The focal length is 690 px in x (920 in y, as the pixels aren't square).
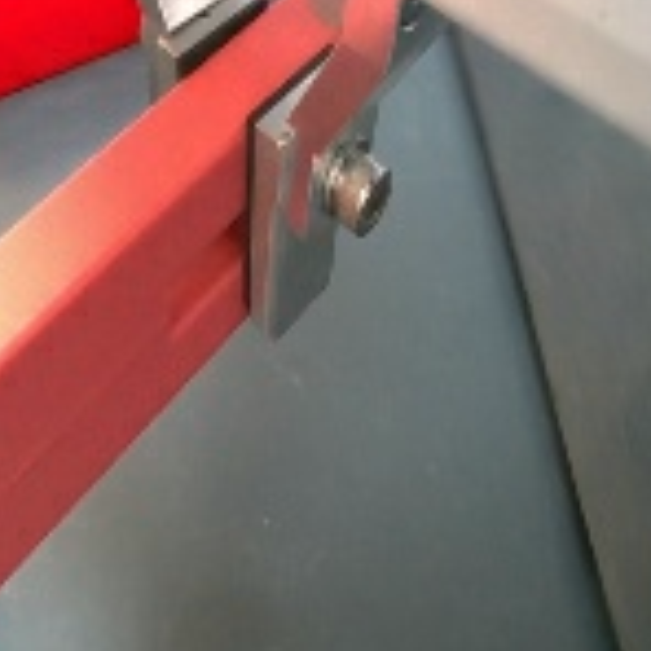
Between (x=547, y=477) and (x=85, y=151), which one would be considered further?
(x=85, y=151)

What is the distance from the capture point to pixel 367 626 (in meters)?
0.211

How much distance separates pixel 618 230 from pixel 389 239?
81 millimetres

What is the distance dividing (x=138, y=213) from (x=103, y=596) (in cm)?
12.8

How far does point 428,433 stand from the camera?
247mm

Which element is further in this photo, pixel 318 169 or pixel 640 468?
pixel 640 468

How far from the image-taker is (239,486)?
0.227 m

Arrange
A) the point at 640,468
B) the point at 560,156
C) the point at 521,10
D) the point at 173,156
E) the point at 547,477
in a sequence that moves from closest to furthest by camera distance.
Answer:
the point at 521,10 → the point at 173,156 → the point at 640,468 → the point at 547,477 → the point at 560,156

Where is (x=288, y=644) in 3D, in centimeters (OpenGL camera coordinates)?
(-1.1, -7.3, -20.4)

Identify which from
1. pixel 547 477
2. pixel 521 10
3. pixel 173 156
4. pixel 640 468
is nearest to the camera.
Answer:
pixel 521 10

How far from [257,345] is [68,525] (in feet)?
0.276

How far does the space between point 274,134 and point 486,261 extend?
184 mm

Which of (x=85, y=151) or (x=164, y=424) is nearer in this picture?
(x=164, y=424)

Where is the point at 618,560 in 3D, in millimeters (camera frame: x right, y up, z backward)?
(87, -54, -218)

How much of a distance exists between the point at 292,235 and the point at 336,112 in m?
0.019

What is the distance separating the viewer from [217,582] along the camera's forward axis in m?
0.210

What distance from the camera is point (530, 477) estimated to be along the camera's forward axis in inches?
9.60

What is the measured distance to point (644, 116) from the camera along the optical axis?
0.069m

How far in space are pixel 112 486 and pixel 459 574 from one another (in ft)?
0.376

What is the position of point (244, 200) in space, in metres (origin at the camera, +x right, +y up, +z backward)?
(-0.015, 0.017, -0.128)

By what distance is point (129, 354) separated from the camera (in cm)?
11.8

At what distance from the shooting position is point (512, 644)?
0.705 ft

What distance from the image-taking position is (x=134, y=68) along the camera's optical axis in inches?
12.56
